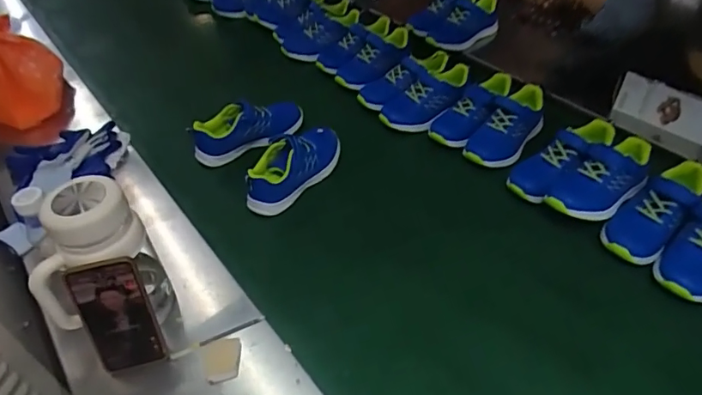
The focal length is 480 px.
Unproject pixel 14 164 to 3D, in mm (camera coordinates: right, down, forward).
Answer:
(-646, -63, 921)

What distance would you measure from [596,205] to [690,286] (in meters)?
0.16

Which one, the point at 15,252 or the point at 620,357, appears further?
the point at 15,252

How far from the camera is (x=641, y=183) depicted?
2.630 feet

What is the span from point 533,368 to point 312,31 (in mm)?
941

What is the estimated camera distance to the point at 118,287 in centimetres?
57.0

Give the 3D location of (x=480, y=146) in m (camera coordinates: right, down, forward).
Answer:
(0.244, -0.096, 0.907)

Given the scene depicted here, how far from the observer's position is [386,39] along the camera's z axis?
116.8 cm

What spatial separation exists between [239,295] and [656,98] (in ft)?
2.75

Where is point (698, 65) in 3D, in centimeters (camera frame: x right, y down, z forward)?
(70.3, -26.6, 97.1)

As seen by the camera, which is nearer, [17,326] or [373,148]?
[17,326]

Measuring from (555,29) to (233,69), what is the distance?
921 mm

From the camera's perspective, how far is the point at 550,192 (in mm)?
782

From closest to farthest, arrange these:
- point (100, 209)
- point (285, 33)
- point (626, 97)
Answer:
point (100, 209) → point (626, 97) → point (285, 33)

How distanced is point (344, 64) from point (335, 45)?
0.08 meters

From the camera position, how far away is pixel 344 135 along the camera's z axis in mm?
1030

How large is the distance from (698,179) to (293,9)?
95.9 centimetres

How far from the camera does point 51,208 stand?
0.54m

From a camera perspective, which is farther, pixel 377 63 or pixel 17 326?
pixel 377 63

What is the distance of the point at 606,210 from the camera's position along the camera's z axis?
0.76 meters

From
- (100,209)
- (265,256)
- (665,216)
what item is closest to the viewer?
(100,209)

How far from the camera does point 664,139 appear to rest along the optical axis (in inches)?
36.69

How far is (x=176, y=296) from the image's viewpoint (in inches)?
28.63
